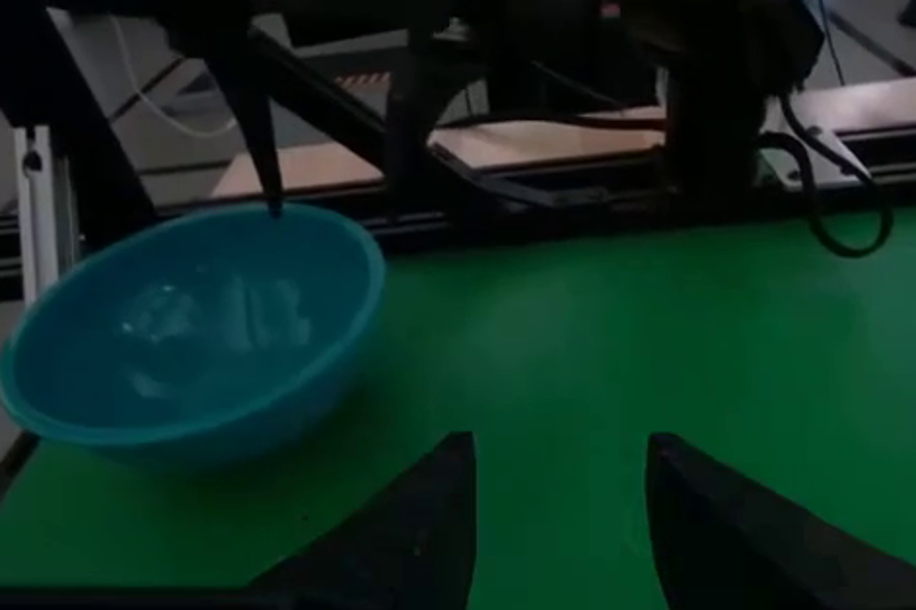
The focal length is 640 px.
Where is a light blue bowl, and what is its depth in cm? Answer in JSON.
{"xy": [177, 358], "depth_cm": 29.8}
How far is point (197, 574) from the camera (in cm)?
23.9
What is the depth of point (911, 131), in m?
0.38
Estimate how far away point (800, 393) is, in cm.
26.9
